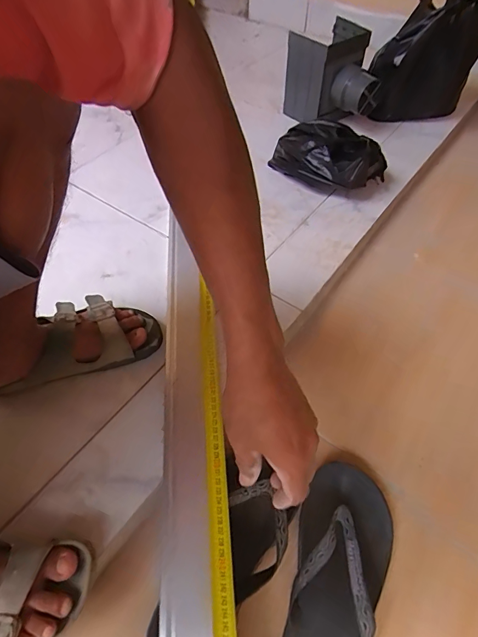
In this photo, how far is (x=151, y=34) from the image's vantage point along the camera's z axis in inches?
8.63

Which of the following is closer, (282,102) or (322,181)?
(322,181)

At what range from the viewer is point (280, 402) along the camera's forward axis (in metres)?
0.30

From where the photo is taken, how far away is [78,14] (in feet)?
0.65

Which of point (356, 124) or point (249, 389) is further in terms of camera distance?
point (356, 124)

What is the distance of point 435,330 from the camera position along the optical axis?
657 mm

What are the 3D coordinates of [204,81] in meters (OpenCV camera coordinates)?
(-0.023, -0.157, 0.262)

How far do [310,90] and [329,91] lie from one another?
1.63 inches

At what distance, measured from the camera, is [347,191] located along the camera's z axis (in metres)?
0.76

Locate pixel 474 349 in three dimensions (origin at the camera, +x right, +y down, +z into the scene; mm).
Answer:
(377, 49, 629)

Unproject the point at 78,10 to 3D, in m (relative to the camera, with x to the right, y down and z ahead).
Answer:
(-0.080, -0.153, 0.196)

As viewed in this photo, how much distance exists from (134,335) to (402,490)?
42.6 cm

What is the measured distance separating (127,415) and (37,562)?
184 mm

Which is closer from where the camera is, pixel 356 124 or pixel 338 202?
pixel 338 202

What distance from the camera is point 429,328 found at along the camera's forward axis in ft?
2.17

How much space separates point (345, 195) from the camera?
0.77m

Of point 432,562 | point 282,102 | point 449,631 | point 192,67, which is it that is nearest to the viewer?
point 192,67

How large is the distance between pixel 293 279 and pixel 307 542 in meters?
0.38

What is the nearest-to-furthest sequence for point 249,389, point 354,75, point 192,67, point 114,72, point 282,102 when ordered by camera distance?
point 114,72, point 192,67, point 249,389, point 354,75, point 282,102

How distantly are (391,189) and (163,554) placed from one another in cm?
71.7

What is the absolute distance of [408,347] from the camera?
0.66 metres

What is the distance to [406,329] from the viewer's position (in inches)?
26.30

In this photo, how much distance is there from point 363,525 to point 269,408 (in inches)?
10.51
